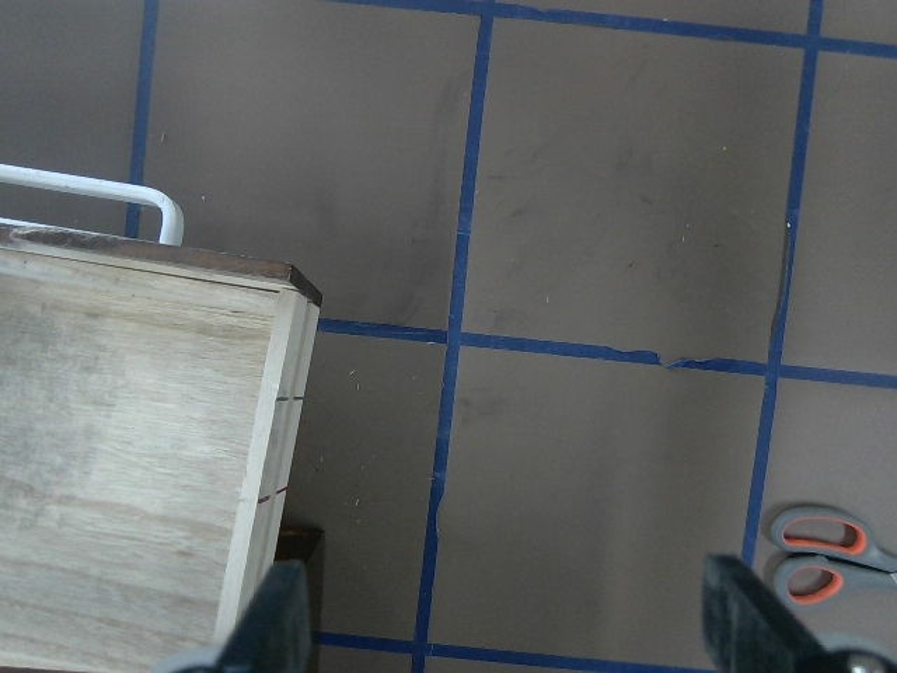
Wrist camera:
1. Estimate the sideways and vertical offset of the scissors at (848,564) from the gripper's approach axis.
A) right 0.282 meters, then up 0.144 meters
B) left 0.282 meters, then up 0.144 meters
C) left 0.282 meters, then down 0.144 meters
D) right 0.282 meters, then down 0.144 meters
D
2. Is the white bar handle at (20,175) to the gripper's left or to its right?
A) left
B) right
A
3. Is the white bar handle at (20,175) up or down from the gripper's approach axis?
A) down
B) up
B
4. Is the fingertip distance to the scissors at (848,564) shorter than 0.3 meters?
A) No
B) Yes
A
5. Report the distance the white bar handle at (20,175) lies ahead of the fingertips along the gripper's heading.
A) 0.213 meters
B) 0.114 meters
A
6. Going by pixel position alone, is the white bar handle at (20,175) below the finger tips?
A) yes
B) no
B
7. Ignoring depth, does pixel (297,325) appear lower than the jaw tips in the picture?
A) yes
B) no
B
